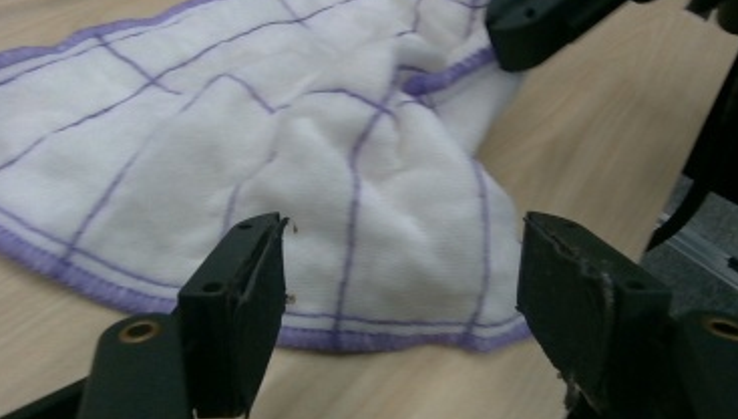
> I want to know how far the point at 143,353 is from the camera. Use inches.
Looks like 2.4 in.
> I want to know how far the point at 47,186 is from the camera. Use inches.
Looks like 5.9 in.
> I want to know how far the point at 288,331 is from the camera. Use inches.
Looks like 5.4 in.
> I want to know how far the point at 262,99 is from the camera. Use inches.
Looks like 7.4 in.
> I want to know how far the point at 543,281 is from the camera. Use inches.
Looks like 3.4 in.
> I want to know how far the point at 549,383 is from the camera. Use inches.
Looks like 5.8 in.
